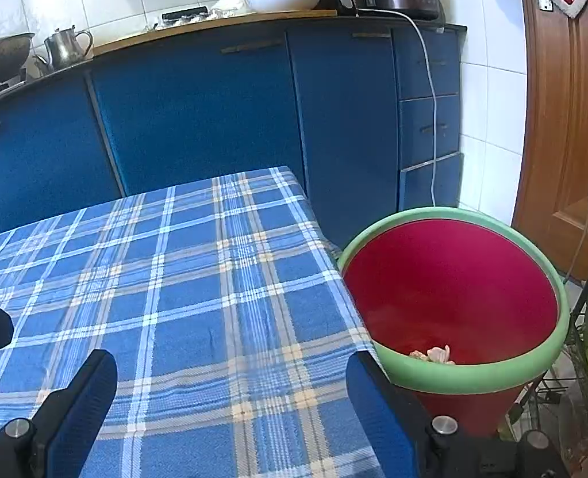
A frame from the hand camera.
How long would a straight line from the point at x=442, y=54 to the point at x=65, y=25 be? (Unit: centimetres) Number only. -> 126.4
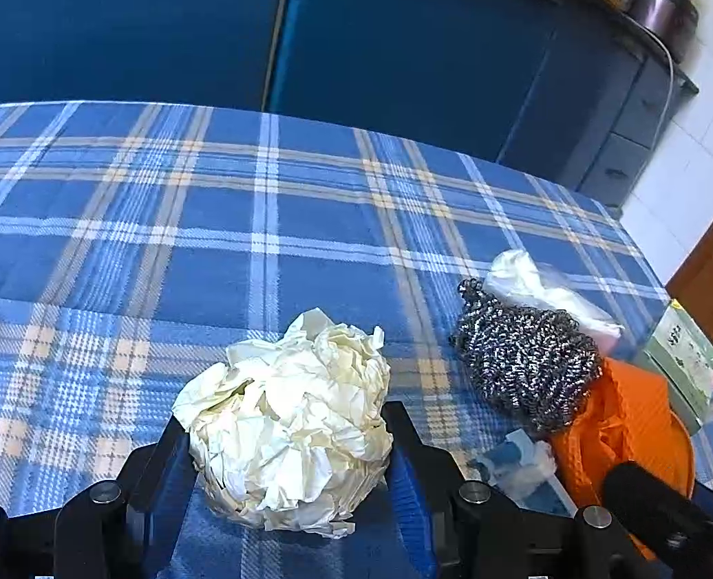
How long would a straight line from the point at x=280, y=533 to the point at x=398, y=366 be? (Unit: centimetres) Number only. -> 7.7
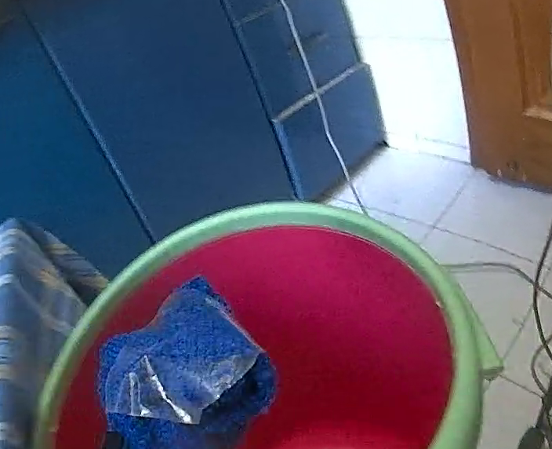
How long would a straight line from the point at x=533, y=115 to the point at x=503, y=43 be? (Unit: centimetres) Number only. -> 16.9
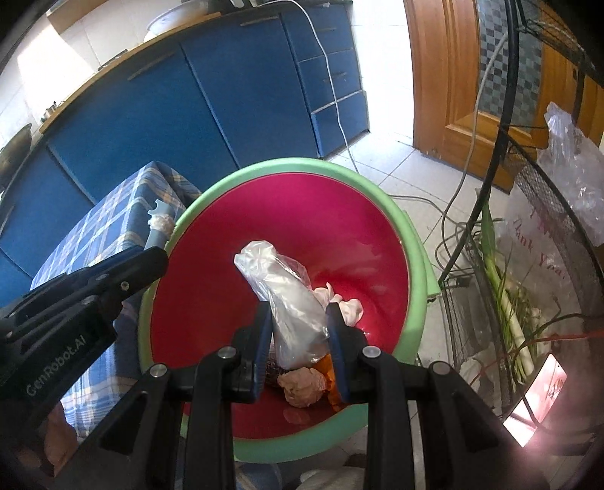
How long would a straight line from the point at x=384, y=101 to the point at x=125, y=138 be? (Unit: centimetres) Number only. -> 110.6
